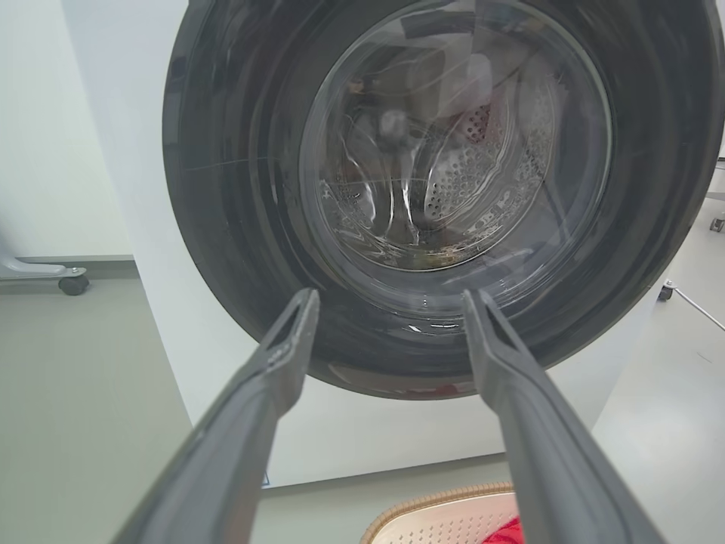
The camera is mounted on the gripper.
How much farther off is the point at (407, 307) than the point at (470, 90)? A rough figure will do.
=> 6 centimeters.
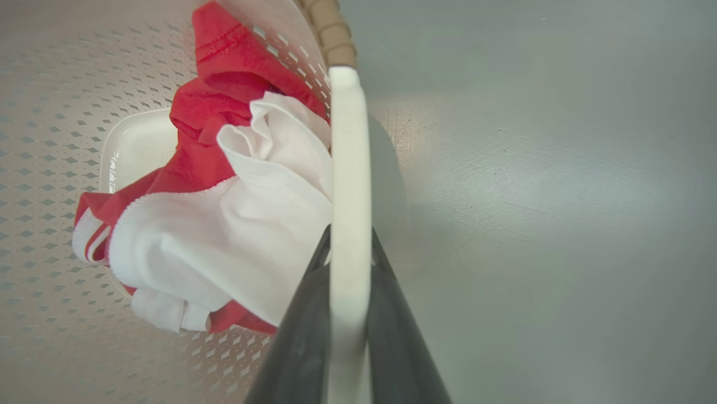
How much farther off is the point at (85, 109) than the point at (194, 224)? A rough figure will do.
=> 8 centimeters.
